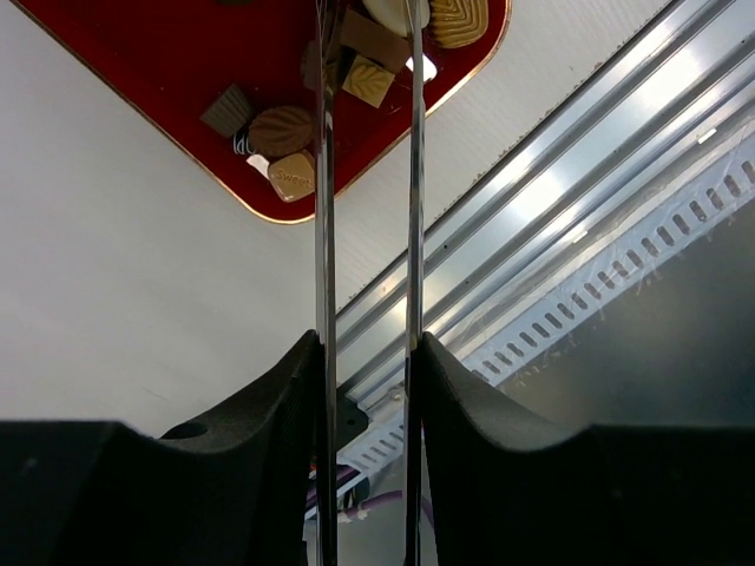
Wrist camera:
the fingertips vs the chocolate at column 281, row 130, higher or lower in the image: lower
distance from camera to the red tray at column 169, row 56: 22.8 centimeters
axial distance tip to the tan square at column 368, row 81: 13.4 centimeters
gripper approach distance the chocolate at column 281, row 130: 12.6 centimeters
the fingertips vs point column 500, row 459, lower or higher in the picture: higher
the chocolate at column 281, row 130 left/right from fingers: left: 4.4 centimeters
